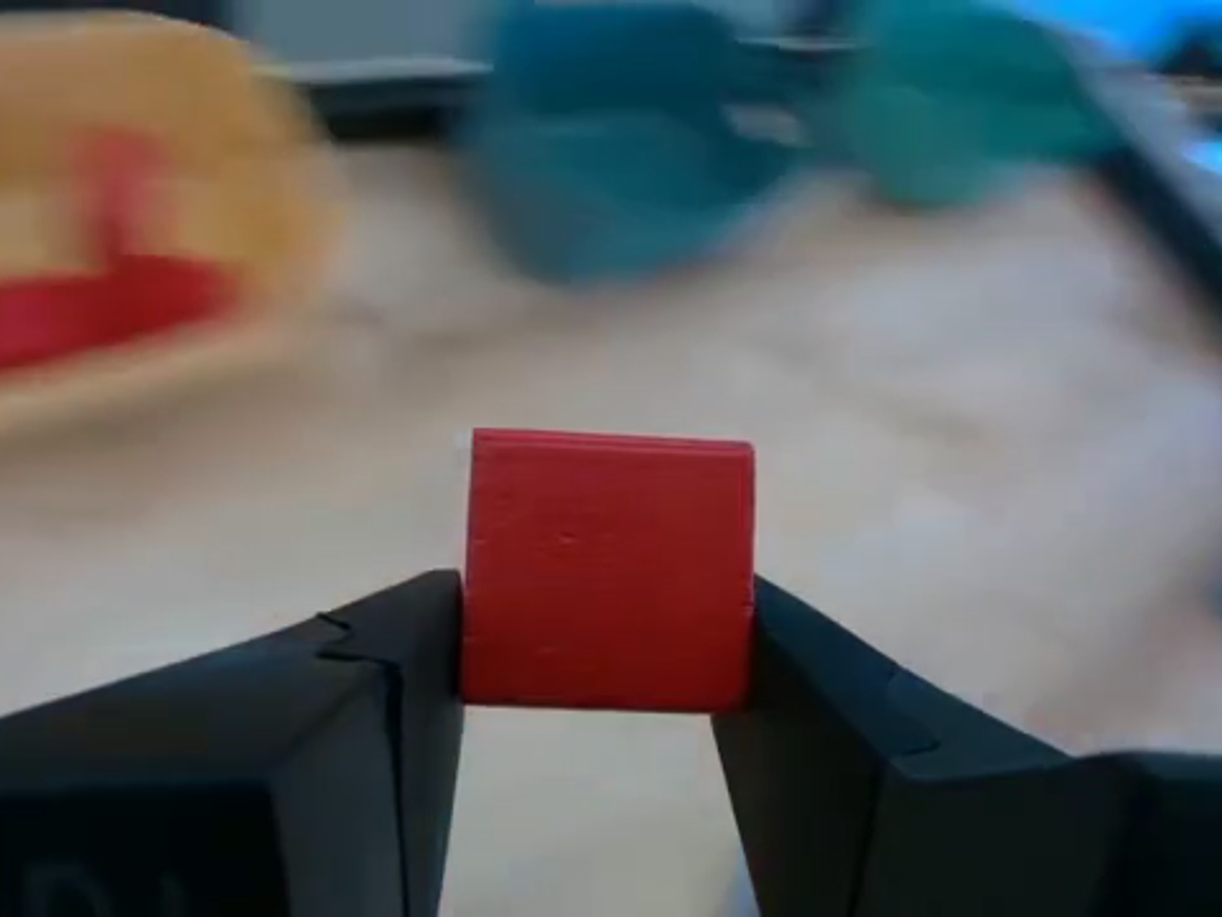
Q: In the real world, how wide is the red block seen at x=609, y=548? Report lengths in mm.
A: 30
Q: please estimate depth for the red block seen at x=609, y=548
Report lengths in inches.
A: 3.4
